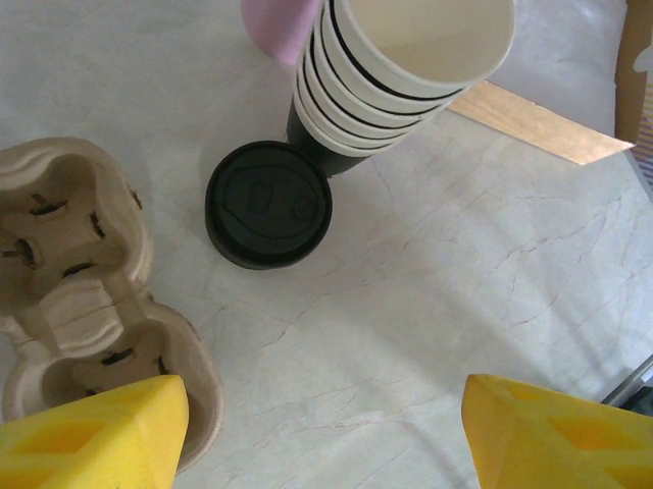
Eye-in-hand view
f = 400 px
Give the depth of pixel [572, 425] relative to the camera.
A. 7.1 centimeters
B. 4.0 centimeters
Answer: A
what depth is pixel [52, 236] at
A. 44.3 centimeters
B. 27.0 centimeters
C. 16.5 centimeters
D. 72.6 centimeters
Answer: B
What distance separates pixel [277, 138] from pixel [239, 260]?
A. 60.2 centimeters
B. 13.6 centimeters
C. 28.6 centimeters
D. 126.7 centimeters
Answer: B
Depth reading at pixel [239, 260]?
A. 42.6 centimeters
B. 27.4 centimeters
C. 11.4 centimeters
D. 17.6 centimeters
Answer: B
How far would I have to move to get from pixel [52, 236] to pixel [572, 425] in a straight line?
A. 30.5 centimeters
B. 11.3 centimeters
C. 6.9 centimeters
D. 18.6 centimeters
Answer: A
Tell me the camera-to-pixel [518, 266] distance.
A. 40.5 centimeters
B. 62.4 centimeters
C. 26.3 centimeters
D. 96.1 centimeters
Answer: A
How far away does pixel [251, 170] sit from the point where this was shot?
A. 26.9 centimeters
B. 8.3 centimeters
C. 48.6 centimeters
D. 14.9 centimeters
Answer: A
